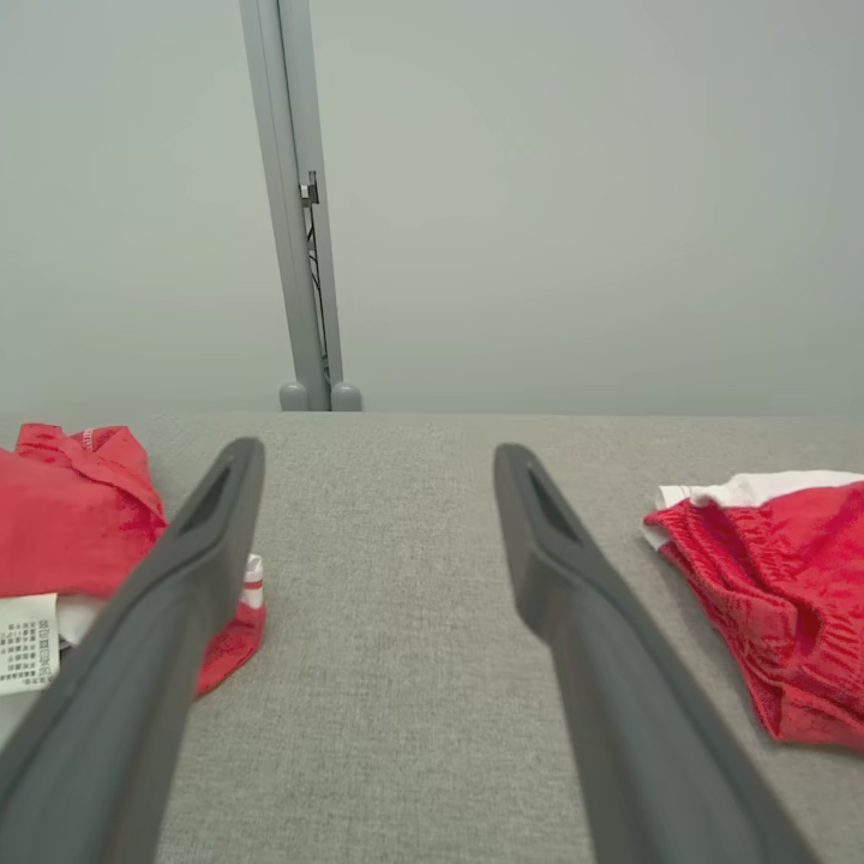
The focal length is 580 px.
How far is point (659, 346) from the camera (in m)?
0.662
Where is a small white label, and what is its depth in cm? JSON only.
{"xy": [12, 622], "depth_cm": 18.7}
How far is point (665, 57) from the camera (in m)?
0.520
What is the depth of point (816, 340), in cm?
62.9
